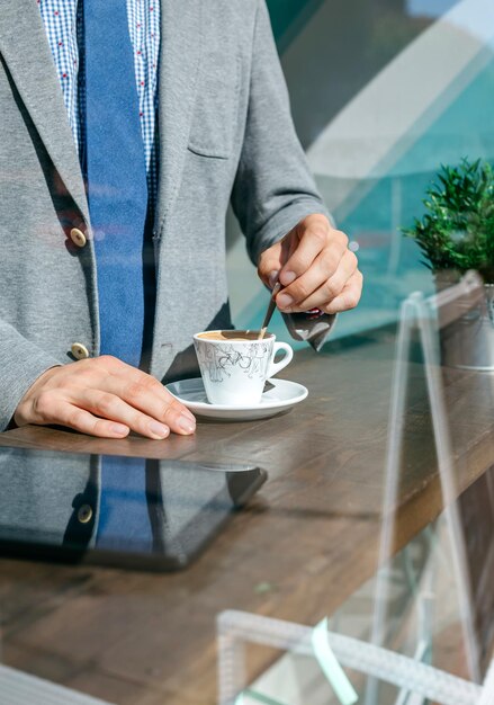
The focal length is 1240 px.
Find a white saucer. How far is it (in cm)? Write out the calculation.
Pixel: (239, 413)
Opposite edges: (167, 389), (302, 400)
Apparent size = √((302 - 167)² + (400 - 389)²) = 135 px
Physical size ≈ 14.2 cm
Distance = focal length · physical size / apparent size = 1240 · 14.2 / 135 = 130.4 cm
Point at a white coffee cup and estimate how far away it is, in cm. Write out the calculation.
Pixel: (237, 365)
Opposite edges: (199, 368), (293, 356)
Apparent size = √((293 - 199)² + (368 - 356)²) = 95 px
Physical size ≈ 9.4 cm
Distance = focal length · physical size / apparent size = 1240 · 9.4 / 95 = 122.7 cm
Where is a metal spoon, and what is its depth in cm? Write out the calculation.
Pixel: (269, 310)
Opposite edges: (260, 339), (278, 282)
Apparent size = √((278 - 260)² + (339 - 282)²) = 60 px
Physical size ≈ 6.6 cm
Distance = focal length · physical size / apparent size = 1240 · 6.6 / 60 = 136.4 cm
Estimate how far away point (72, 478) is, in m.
1.053
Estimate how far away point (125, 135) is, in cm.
150.4
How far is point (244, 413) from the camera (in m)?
1.226
